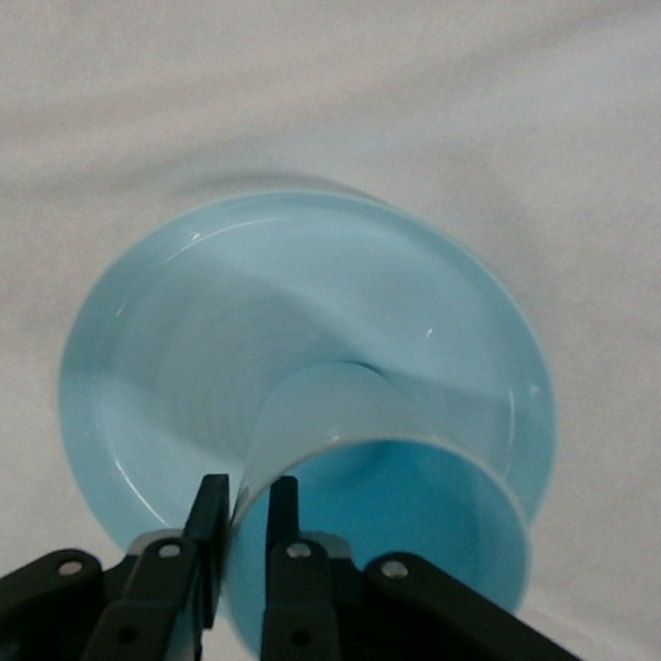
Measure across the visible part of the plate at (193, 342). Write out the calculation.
Actual size ≈ 18.6 cm
Edge pixels: (61, 378), (537, 347)
Apparent size = √((537 - 61)² + (378 - 347)²) = 477 px
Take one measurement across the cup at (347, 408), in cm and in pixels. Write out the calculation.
Actual size ≈ 19.8 cm
Edge pixels: (65, 456), (546, 375)
Apparent size = √((546 - 65)² + (456 - 375)²) = 488 px
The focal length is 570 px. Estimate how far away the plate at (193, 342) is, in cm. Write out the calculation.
Distance = focal length × actual size / apparent size = 570 × 18.6 / 477 = 22.2 cm
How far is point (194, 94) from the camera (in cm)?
19.2
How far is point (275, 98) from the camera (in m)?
0.19
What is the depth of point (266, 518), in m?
0.16
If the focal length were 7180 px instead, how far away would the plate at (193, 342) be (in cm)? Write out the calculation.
Distance = focal length × actual size / apparent size = 7180 × 18.6 / 477 = 280.0 cm
